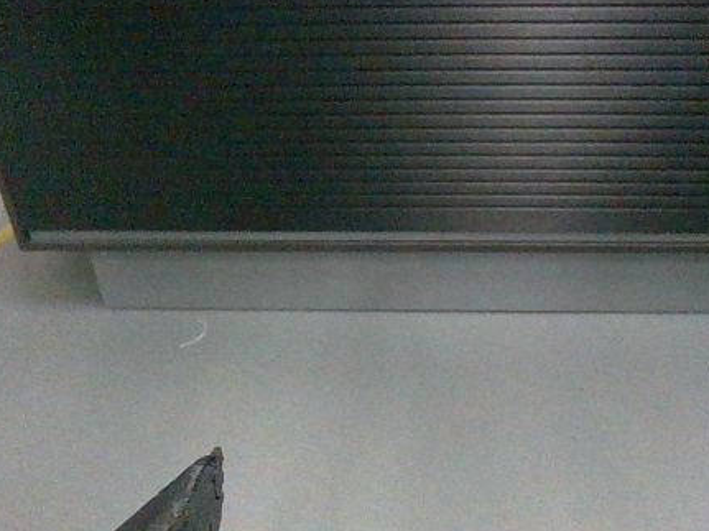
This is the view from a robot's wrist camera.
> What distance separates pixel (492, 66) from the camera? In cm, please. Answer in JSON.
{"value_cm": 102.1}
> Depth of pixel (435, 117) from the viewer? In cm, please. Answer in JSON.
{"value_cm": 107.4}
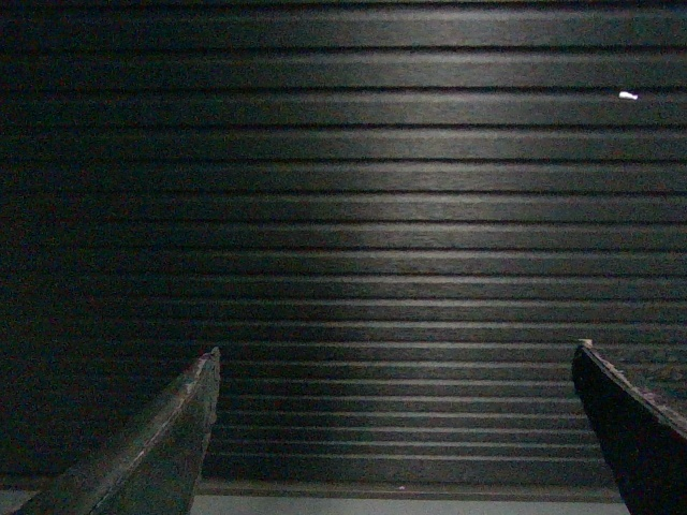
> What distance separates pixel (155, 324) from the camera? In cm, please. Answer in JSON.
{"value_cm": 36.4}
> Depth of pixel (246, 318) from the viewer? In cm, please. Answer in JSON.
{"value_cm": 36.1}
